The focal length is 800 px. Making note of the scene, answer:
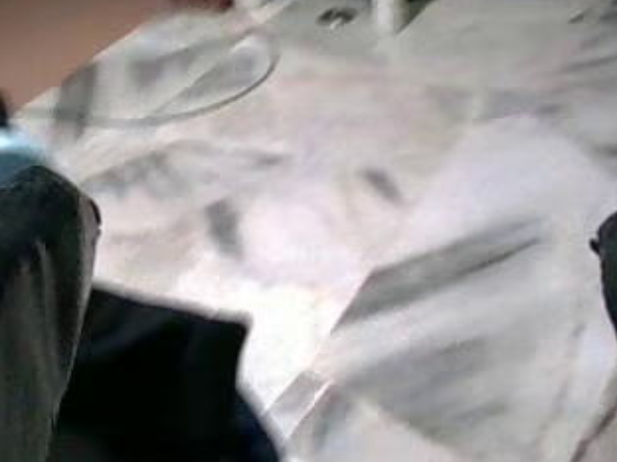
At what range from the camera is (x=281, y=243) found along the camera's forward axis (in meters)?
1.198

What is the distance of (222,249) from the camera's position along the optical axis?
1.205 m

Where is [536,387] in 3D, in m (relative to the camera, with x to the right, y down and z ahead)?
(0.269, 0.186, 0.970)

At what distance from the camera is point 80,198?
0.093m

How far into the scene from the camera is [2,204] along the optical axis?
0.083 m

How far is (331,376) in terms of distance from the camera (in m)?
1.012

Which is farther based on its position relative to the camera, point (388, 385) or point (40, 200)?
point (388, 385)

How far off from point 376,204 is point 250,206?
19.9 centimetres

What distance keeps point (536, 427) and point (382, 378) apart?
0.187 m

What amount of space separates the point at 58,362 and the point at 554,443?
912 millimetres

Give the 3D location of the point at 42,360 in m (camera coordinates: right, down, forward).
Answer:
(-0.027, 0.013, 0.080)

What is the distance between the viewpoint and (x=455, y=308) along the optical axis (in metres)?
1.070

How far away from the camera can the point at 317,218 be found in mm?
1233

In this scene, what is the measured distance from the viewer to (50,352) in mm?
82

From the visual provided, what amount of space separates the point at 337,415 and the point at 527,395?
0.225 metres

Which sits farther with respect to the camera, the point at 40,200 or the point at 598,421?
the point at 598,421

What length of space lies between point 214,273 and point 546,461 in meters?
0.515

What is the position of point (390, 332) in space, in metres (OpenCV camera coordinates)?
(0.104, 0.132, 1.052)

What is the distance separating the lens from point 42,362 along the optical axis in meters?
0.080

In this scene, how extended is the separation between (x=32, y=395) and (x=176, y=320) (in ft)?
0.612
